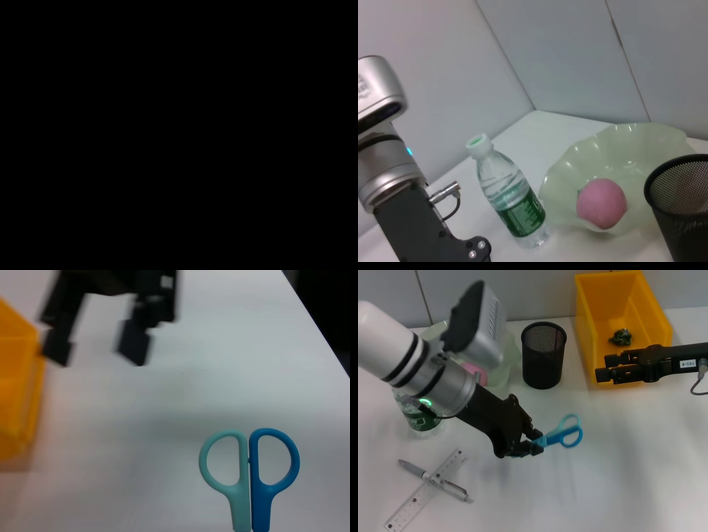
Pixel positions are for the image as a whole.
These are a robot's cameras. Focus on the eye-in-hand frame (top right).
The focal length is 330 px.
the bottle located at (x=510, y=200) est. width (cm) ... 5.8
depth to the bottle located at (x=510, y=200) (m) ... 0.439
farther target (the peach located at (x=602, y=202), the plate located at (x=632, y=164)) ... plate
